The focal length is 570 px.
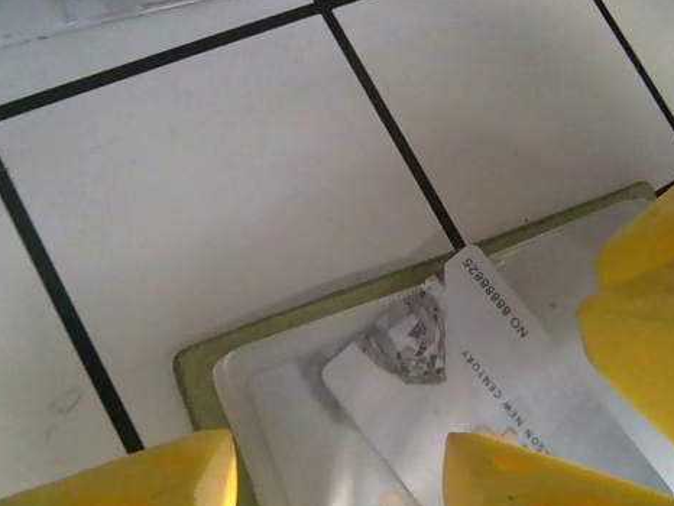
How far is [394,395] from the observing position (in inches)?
5.49

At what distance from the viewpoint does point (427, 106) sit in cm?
17.2

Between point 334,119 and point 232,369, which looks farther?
point 334,119

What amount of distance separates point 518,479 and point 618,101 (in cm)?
16.3

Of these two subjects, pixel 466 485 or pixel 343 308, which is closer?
pixel 466 485

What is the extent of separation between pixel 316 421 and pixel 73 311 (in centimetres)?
6.2

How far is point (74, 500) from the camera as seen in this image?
6.9 cm

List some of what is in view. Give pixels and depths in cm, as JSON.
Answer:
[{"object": "white card", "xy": [495, 367], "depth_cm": 14.9}]

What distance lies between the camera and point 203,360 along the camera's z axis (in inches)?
5.34

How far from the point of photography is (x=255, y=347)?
0.454 feet

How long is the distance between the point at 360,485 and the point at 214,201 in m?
0.08

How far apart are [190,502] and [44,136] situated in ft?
0.35

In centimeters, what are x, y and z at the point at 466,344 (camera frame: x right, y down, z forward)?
(3.4, 2.4, 14.9)

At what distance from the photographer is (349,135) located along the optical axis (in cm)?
16.2

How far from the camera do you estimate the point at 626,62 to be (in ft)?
0.66

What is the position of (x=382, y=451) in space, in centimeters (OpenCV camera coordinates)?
(1.1, 4.7, 13.4)

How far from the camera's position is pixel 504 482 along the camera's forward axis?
73mm

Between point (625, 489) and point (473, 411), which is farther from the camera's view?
point (473, 411)
